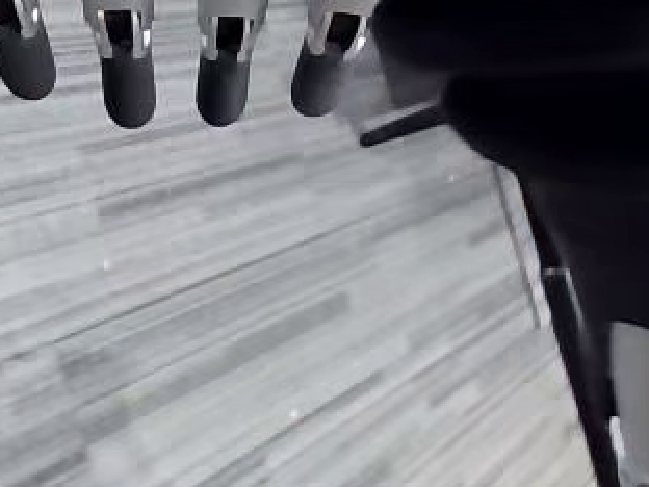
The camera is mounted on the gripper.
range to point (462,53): 68 mm
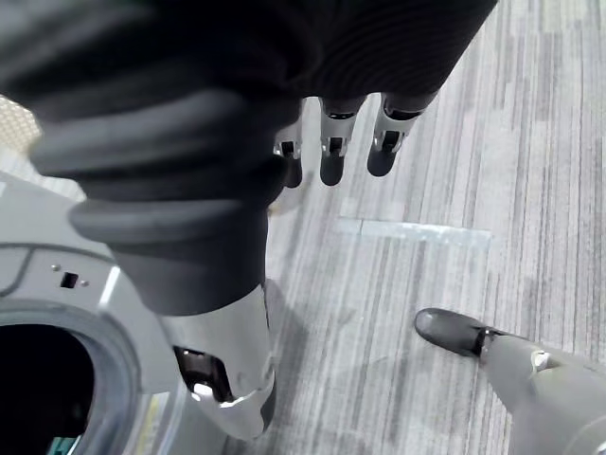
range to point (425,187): 664 mm
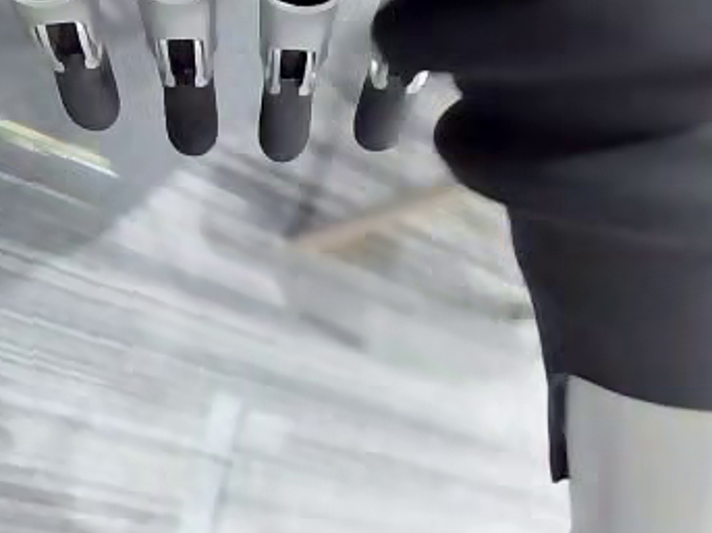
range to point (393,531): 675 mm
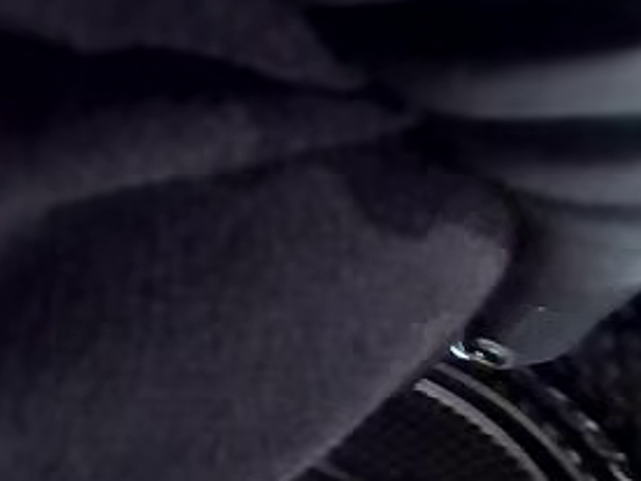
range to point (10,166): 62 mm
